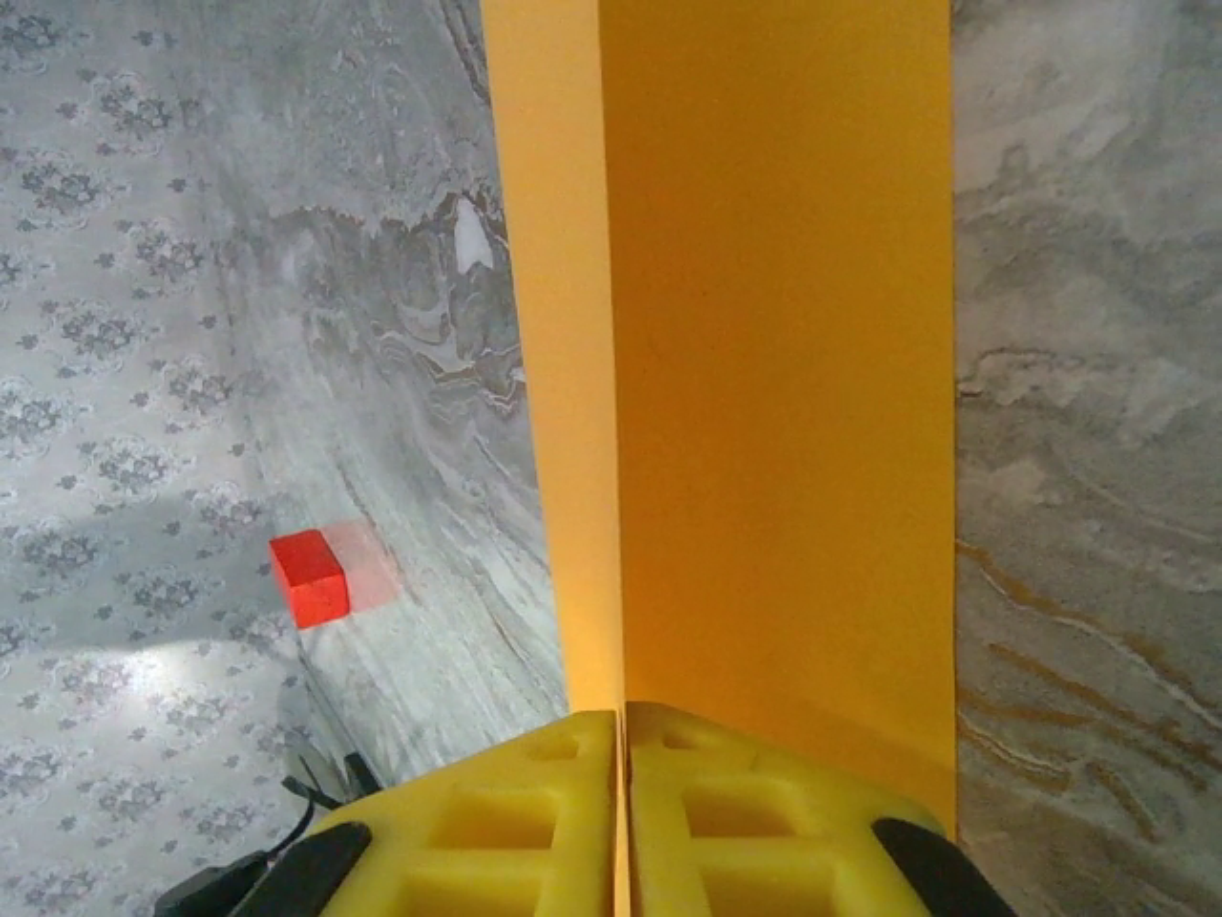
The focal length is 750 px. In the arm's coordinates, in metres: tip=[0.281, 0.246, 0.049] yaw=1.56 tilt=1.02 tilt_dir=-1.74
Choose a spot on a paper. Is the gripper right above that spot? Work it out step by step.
Paper: at (764, 383)
Where the gripper would land: (817, 657)
Offset right in the image: about 0.005 m, after correcting for the viewing angle (in raw pixels, the point is left of the landing spot)
Offset up in the image: about 0.044 m
Image right, in the arm's axes = (cos(yaw), sin(yaw)) = (cos(1.56), sin(1.56)) = (0.011, 1.000)
Image up, in the arm's axes = (-sin(yaw), cos(yaw)) = (-1.000, 0.011)
Move = offset right * image right + offset up * image up = 0.005 * (0.011, 1.000) + 0.044 * (-1.000, 0.011) = (-0.044, 0.005) m
Target = tip + move = (0.281, 0.246) + (-0.044, 0.005) = (0.237, 0.251) m
Length of the move = sqrt((-0.044)^2 + 0.005^2) = 0.044 m
Lined up (within 0.02 m)? 0.044 >= 0.02, so no
